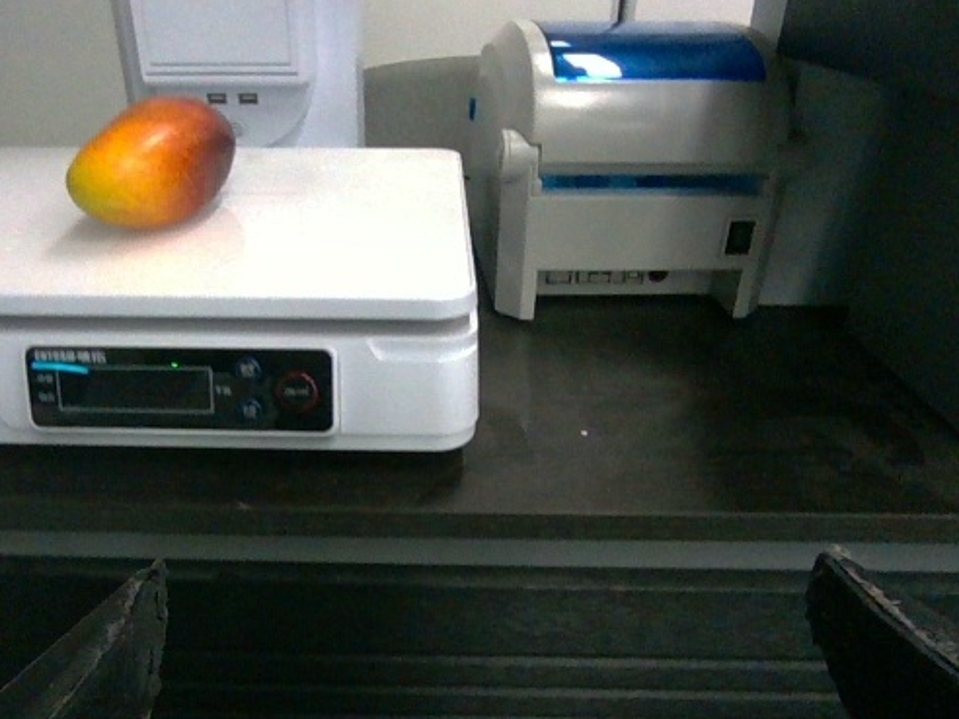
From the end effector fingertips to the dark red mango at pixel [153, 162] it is 328 millimetres.
